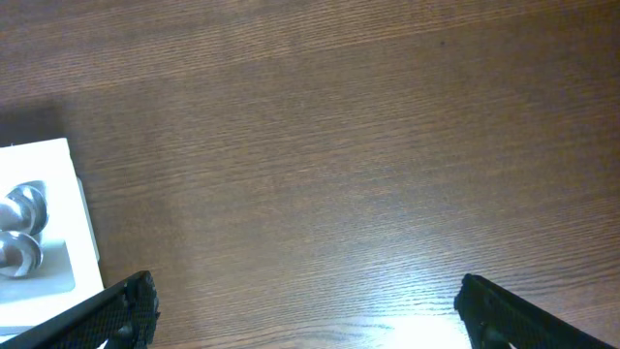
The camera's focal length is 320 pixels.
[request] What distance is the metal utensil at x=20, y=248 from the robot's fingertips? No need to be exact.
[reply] Looks like 28 centimetres.
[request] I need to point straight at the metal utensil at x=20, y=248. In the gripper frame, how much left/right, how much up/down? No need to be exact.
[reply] Go 23 centimetres to the left and 9 centimetres down.
